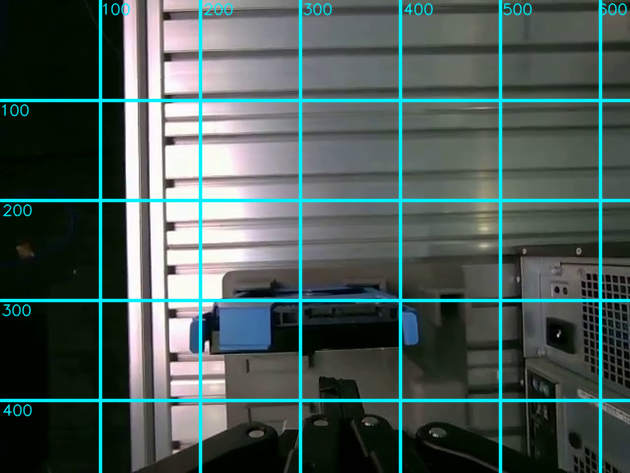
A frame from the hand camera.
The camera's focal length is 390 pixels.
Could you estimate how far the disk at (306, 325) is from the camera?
0.203 m

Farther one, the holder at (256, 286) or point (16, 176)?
Point (16, 176)

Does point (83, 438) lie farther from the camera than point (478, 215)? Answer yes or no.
Yes

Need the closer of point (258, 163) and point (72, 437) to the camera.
Point (258, 163)

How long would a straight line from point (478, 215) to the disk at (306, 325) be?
0.236 m

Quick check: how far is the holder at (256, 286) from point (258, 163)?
0.115 m

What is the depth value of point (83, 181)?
1.173 m

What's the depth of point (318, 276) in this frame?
0.353 m

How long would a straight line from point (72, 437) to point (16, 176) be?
0.798 m

